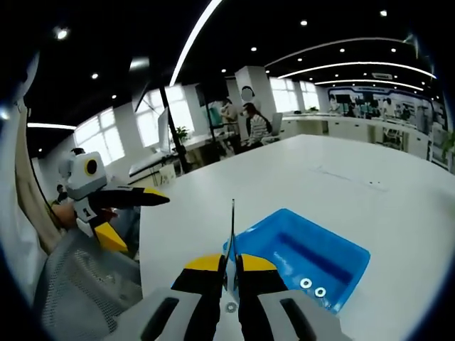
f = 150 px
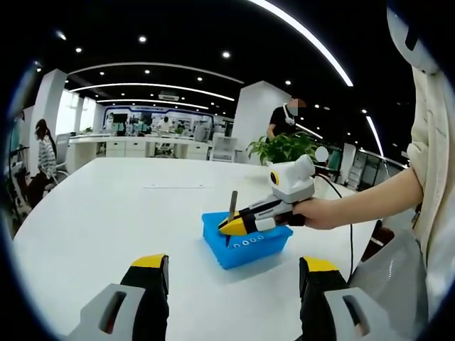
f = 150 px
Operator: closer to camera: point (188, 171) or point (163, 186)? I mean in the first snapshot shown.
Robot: Point (163, 186).
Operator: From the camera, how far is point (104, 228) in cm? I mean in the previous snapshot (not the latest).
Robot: Around 11.0 centimetres.
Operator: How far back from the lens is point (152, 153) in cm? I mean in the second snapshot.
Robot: Around 388.0 centimetres.
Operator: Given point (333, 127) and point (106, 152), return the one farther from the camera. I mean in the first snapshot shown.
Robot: Point (106, 152).
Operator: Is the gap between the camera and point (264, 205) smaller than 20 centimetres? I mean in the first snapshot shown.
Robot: No.
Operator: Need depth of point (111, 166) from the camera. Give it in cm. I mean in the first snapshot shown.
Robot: Around 326.2 centimetres.
